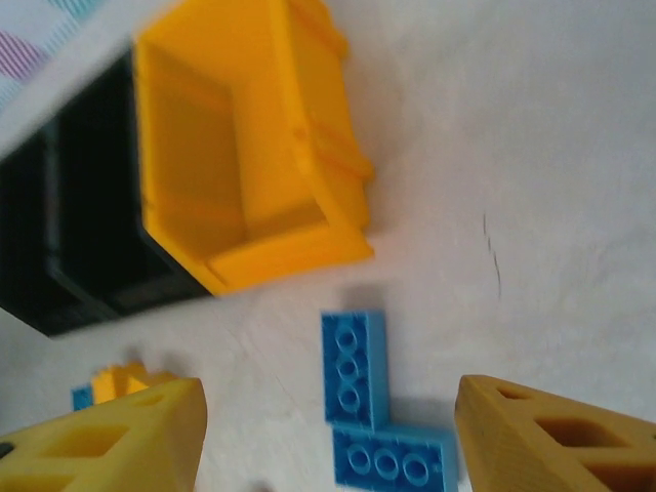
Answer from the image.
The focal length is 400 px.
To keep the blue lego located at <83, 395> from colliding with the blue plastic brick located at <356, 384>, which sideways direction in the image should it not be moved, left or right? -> Right.
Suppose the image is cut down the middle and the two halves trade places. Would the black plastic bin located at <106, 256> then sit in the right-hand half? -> Yes.
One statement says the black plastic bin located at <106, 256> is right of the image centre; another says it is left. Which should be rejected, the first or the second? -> The first.
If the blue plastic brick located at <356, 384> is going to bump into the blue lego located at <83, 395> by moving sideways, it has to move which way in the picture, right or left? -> Left.
